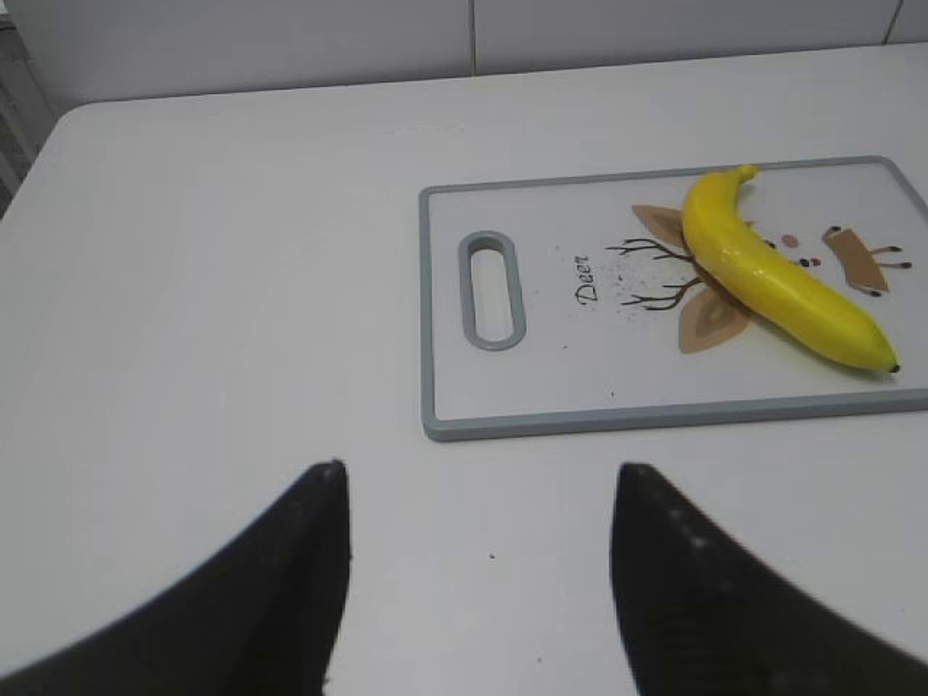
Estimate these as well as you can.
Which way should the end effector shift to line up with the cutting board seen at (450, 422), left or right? left
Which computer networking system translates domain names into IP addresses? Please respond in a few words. The Domain Name System (DNS)
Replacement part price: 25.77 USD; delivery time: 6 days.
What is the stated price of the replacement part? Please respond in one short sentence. The stated price of the replacement part is 25.77 USD.
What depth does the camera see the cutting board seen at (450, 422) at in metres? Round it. approximately 0.41m
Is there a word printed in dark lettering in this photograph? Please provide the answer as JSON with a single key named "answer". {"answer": "yes"}
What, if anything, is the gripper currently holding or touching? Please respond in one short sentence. The gripper is not holding or touching anything.
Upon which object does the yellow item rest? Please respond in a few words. On the cutting board
